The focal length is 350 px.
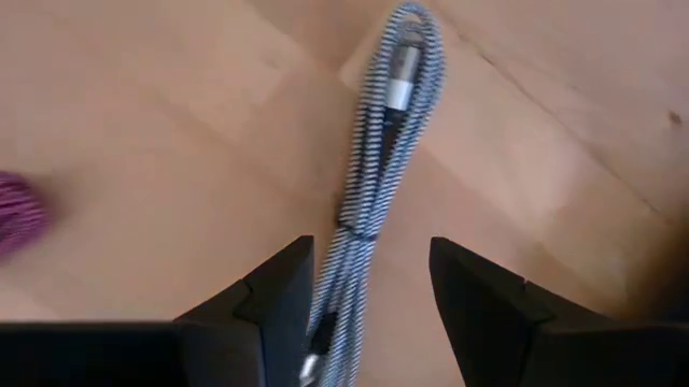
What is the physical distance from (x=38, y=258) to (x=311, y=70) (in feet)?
0.408

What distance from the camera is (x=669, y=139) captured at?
0.499 ft

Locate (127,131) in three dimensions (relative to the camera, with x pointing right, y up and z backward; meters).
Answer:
(-0.079, 0.022, -0.128)

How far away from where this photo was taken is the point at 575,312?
63 millimetres

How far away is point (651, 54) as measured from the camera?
0.147m

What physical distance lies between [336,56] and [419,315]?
111mm

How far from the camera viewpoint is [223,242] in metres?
0.136

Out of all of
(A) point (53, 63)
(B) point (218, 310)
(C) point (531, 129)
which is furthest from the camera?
(C) point (531, 129)

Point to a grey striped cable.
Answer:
[379,183]

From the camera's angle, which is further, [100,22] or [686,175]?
[686,175]

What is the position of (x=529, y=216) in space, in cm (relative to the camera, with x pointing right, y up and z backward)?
(8.0, -1.0, -14.8)

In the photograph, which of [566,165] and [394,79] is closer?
[394,79]

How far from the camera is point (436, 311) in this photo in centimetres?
14.8

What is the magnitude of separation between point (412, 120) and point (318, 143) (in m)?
0.037

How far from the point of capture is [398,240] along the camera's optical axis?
0.143 metres

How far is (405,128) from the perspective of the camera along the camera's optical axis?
0.128m

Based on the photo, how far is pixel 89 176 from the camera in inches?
5.05

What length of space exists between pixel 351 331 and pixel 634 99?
0.506 ft
